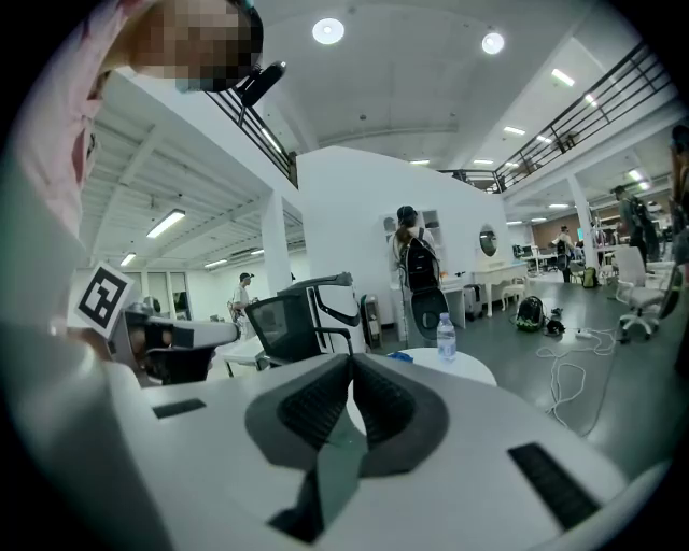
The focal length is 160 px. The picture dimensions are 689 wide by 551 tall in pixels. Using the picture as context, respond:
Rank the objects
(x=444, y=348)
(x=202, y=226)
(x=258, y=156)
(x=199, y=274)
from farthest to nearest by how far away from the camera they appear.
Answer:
(x=199, y=274), (x=202, y=226), (x=258, y=156), (x=444, y=348)

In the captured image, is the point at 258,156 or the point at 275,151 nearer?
the point at 258,156

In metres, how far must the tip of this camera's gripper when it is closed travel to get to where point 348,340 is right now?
1.168

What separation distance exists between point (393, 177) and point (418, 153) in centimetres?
422.3

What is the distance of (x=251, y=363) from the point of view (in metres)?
1.206

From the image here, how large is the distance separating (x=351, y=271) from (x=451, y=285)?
1548mm

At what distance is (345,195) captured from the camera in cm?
270.0

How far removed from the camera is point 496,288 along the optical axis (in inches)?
83.89

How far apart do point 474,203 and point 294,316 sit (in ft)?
11.220

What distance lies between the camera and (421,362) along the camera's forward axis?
57.4 cm

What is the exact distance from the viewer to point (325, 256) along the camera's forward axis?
9.036 feet

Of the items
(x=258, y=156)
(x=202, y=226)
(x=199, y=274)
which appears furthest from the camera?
(x=199, y=274)

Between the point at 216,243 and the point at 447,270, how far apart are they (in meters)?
5.659

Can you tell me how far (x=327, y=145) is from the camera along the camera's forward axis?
4.876m

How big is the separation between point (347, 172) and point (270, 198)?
1526 mm

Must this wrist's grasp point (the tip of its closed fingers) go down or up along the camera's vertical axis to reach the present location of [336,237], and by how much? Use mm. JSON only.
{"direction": "up", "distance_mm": 673}

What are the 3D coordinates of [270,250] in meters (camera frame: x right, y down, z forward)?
(-1.005, -0.291, 1.897)

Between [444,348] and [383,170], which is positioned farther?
[383,170]

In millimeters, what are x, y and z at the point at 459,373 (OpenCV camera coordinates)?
(366, 341, 436)

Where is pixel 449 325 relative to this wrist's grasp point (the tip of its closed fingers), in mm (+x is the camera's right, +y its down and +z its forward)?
(363, 136, 413)

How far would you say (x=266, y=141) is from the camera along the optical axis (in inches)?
79.95

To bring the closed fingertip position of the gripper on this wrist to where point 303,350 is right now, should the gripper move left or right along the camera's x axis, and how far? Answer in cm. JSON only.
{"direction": "left", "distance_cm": 36.3}

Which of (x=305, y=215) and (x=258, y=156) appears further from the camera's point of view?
(x=305, y=215)

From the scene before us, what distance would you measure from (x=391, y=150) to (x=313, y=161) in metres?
4.018

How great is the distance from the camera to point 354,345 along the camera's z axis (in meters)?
1.364

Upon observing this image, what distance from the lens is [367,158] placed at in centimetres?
265.4

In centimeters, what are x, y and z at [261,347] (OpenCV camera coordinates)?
(-90.7, 74.5, 142.9)
